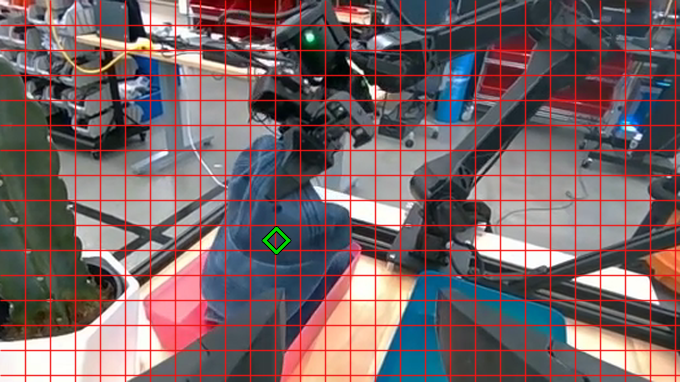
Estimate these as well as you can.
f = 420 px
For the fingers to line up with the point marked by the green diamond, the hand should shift 0.063 m left.
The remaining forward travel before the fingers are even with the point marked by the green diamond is 0.323 m.
